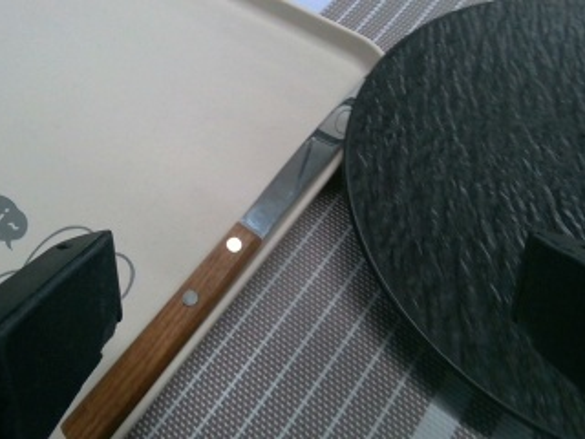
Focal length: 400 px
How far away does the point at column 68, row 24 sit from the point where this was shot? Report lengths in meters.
0.229 meters
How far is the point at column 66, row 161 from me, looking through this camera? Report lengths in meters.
0.191 meters
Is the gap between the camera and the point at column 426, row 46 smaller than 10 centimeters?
no
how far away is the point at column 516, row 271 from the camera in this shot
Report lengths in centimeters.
15.7 centimeters
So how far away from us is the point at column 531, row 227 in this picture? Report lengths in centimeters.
16.8 centimeters
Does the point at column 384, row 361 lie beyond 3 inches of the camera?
yes
